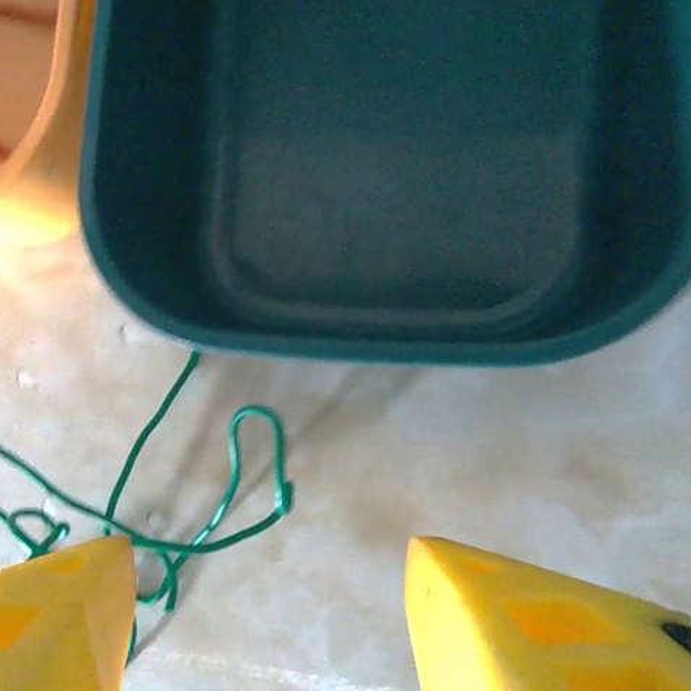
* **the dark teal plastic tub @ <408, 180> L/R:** right
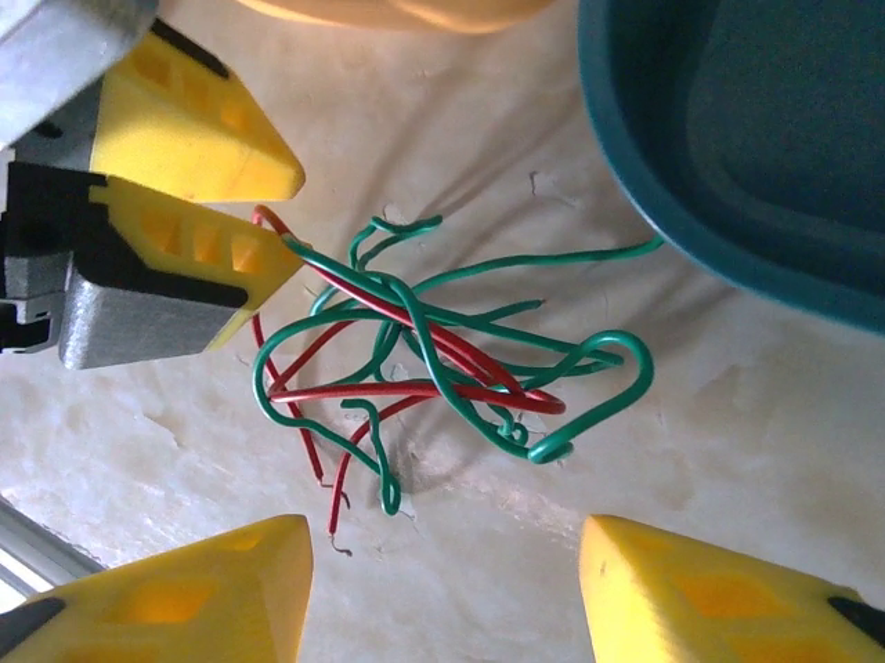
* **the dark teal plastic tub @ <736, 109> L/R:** right
